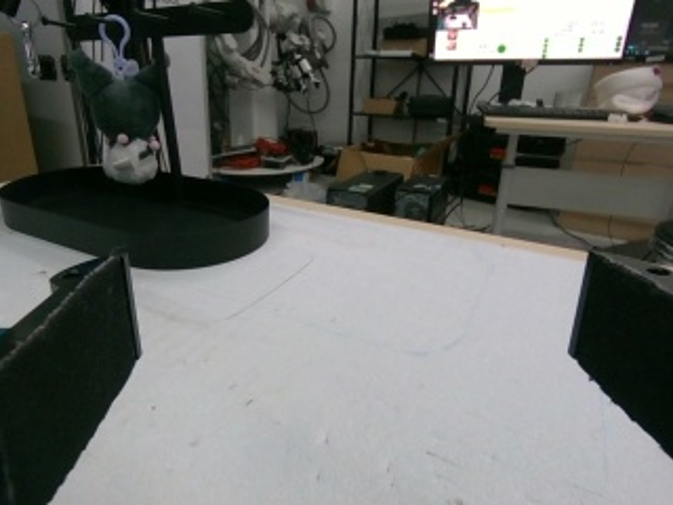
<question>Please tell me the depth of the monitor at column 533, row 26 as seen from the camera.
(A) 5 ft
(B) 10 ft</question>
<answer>A</answer>
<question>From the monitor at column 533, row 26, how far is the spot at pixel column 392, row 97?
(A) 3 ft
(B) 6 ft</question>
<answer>B</answer>
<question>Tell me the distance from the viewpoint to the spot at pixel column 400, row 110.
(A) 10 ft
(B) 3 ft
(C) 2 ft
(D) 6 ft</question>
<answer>A</answer>
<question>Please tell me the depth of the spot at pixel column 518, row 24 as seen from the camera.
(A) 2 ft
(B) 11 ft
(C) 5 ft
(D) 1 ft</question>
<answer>C</answer>
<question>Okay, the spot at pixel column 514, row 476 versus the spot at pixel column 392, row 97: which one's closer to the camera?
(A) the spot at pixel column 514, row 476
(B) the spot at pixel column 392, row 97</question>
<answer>A</answer>
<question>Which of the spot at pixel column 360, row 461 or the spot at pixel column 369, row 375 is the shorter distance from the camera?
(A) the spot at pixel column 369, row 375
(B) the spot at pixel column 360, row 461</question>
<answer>B</answer>
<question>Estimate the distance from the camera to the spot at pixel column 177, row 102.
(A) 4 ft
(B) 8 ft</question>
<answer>B</answer>
